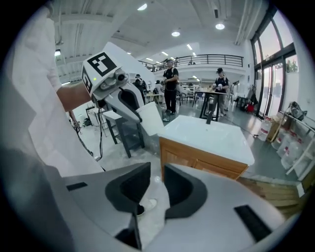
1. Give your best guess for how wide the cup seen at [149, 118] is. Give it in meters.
Around 0.058 m.
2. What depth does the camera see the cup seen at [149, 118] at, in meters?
Around 0.196 m.
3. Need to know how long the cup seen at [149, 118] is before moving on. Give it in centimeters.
Around 8.5 cm.
